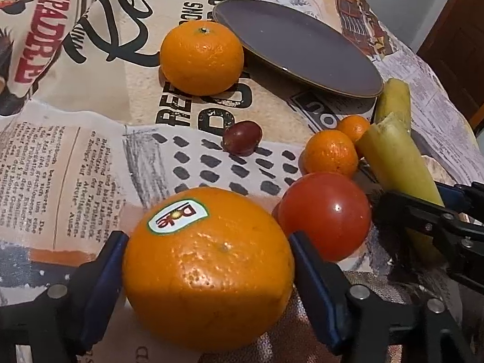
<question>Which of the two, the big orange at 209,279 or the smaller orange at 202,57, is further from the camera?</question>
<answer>The smaller orange</answer>
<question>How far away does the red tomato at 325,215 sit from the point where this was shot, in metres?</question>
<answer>0.12 metres</answer>
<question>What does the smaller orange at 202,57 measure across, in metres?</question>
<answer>0.06 metres</answer>
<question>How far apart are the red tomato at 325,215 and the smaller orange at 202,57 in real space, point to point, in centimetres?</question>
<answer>13 centimetres</answer>
